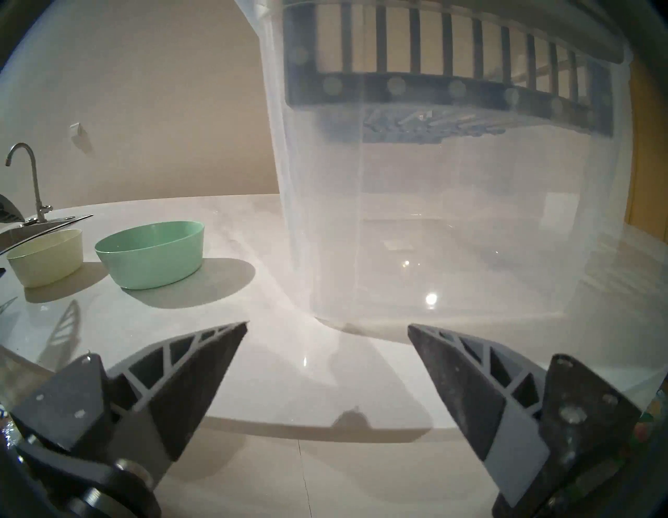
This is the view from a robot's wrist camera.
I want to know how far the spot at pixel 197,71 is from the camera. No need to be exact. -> 98 centimetres.
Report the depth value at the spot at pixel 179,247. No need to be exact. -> 24 centimetres.
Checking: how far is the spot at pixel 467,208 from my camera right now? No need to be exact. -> 15 centimetres.
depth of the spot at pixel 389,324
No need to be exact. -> 19 centimetres.
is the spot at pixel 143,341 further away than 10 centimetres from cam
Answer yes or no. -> Yes.
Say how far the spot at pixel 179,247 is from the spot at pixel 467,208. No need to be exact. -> 25 centimetres.
